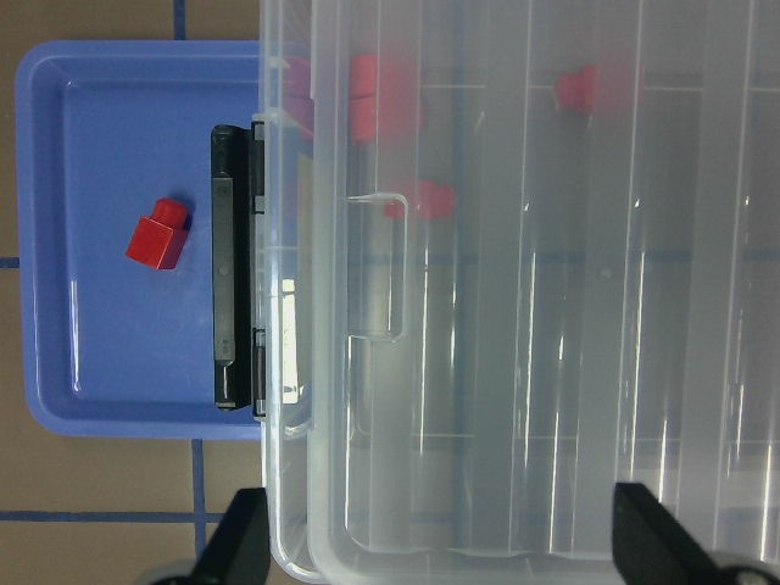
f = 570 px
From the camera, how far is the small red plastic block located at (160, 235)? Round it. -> 46 cm
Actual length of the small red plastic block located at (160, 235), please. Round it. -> 6 cm
